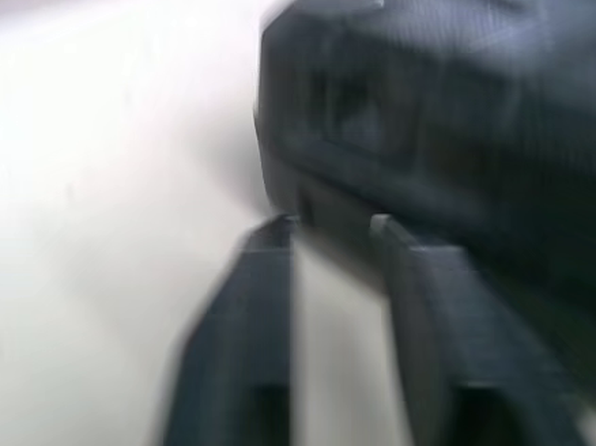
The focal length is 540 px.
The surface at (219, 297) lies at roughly 7 cm from the camera.
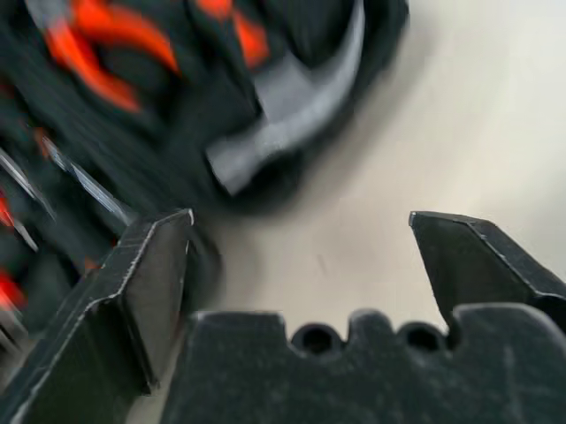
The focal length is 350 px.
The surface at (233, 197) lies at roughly 18 cm from the camera.
